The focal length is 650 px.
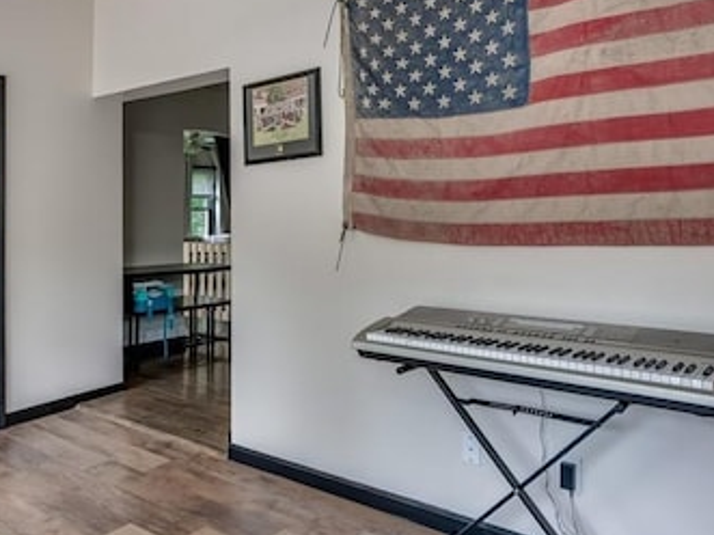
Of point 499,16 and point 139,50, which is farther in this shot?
point 139,50

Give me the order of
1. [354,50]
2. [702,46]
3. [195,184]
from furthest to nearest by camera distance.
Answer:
[195,184], [354,50], [702,46]

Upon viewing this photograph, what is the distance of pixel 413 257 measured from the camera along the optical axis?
2676mm

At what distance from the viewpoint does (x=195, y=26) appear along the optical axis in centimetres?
349

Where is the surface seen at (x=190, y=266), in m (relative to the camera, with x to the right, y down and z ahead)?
(-1.48, -0.03, 5.80)

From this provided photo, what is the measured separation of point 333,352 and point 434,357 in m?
1.00

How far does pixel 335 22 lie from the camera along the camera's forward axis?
2.83m

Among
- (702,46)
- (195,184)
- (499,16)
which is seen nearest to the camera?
(702,46)

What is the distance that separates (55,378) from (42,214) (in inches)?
40.9

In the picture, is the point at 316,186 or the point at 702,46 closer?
the point at 702,46

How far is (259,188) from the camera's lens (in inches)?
127

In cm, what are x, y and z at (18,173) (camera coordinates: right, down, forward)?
(-203, -57, 387)

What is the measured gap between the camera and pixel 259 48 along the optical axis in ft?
10.4

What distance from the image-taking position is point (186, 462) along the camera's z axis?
11.2ft

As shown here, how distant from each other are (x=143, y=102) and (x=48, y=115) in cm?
159

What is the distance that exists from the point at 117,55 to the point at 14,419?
229cm

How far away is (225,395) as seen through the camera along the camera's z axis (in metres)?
4.61

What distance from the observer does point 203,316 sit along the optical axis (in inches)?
249

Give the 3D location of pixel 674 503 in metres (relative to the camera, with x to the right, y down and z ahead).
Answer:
(1.02, 0.75, 2.16)

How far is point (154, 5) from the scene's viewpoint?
3.72 meters

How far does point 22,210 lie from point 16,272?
0.38 meters

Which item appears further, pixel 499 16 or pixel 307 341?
pixel 307 341

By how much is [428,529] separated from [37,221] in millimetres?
2917
